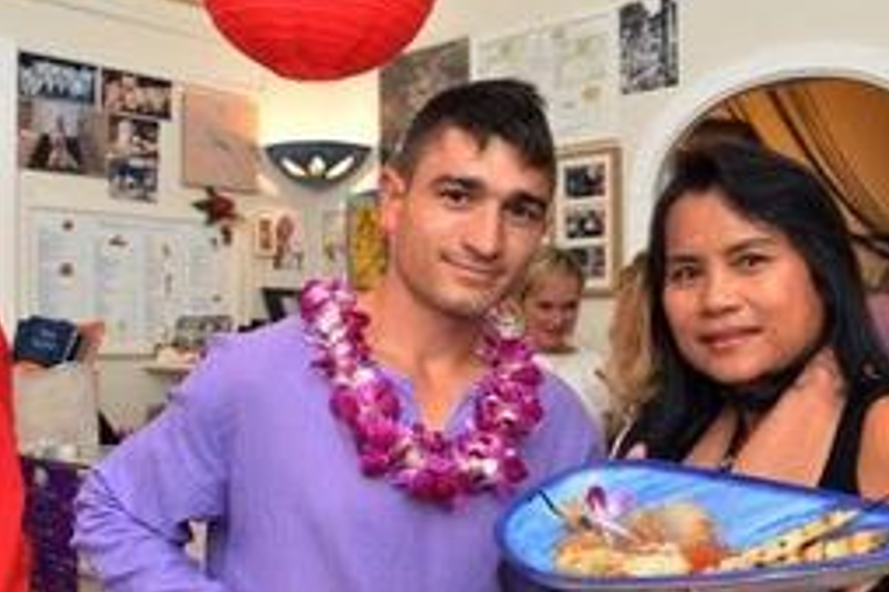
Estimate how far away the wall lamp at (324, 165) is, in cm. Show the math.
Opposite edges: (263, 152), (372, 152)
Real size ≈ 37.1 cm
Size in the image = 372 - 263 = 109 px
Focal length ≈ 1120 px
Depth = focal length * real size / size in the image = 1120 * 37.1 / 109 = 381.2 cm
